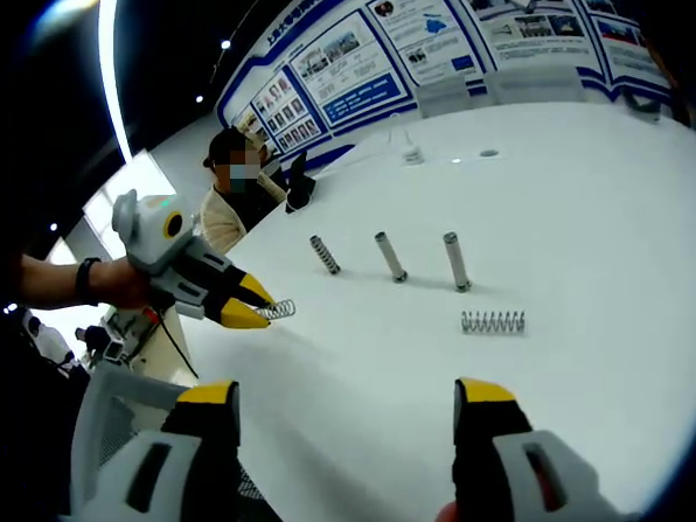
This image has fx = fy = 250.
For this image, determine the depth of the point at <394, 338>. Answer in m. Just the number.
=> 0.204
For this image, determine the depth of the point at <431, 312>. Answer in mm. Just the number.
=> 205
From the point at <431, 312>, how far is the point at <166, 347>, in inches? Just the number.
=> 134.0
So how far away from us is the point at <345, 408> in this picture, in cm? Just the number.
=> 17.1
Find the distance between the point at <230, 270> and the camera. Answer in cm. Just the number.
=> 24.1
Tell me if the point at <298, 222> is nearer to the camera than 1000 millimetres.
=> Yes.
